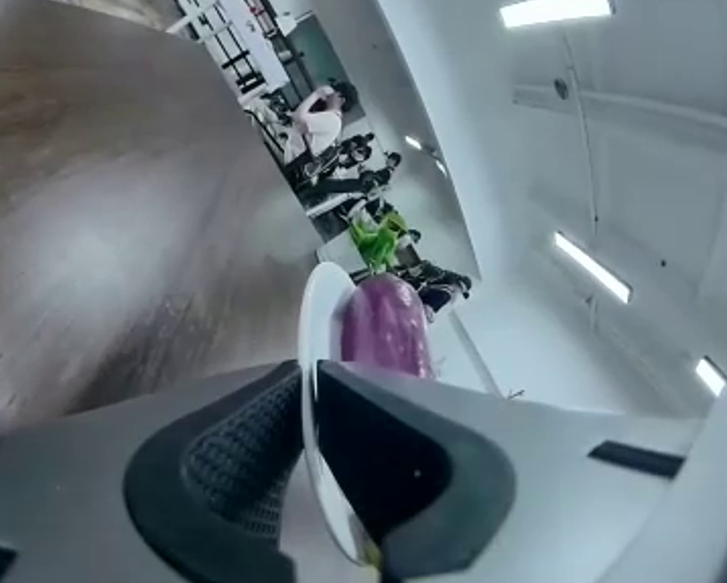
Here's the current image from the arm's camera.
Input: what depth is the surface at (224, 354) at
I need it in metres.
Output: Maybe 0.254 m.
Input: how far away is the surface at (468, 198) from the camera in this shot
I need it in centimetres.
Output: Its depth is about 446.7 cm.
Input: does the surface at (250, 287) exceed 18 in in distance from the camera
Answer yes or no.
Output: no
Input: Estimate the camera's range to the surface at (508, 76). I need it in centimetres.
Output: The camera is 334.8 cm from the surface at (508, 76).
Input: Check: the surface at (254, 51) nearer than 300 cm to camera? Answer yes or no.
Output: yes
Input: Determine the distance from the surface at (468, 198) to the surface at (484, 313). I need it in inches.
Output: They're about 74.6 in apart.
